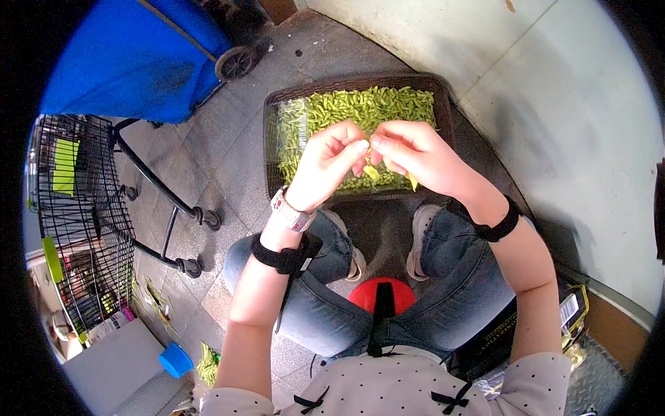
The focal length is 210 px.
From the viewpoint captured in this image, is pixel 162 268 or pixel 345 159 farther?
pixel 162 268

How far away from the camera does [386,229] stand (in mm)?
726

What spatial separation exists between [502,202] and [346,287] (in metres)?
0.675

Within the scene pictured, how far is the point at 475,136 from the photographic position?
2.213ft

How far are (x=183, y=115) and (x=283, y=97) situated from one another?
28.00 inches

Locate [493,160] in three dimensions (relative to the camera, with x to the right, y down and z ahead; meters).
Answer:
(0.570, -0.206, 0.673)

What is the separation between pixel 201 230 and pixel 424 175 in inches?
40.19

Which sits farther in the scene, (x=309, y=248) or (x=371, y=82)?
(x=371, y=82)

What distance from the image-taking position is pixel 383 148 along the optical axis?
186 millimetres

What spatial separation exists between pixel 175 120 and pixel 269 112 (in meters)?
0.759

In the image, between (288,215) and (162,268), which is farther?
(162,268)

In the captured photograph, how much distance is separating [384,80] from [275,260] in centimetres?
66.7

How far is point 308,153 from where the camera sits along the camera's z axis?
0.214m

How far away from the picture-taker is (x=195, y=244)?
87.4 centimetres

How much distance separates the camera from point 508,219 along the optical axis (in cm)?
19.3

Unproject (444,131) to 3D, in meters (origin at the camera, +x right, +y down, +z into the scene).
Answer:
(0.349, -0.292, 0.672)

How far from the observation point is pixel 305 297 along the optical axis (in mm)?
352

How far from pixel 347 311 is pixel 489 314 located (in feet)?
0.980

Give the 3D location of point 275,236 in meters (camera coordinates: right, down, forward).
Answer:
(-0.086, 0.028, 0.241)

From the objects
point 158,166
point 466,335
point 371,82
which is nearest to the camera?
point 466,335

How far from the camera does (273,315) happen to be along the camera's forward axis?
0.883ft

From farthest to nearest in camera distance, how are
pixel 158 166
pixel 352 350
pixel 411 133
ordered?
pixel 158 166
pixel 352 350
pixel 411 133

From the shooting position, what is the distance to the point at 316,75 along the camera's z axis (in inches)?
28.00
